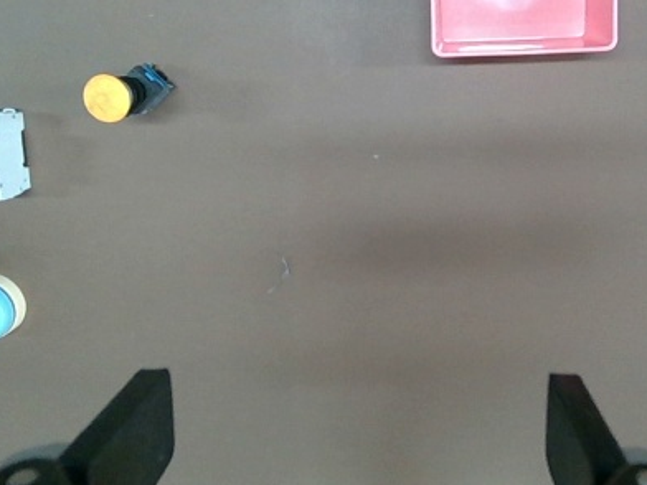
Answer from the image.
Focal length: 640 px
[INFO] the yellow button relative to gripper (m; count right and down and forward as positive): -0.22, -0.07, 0.35
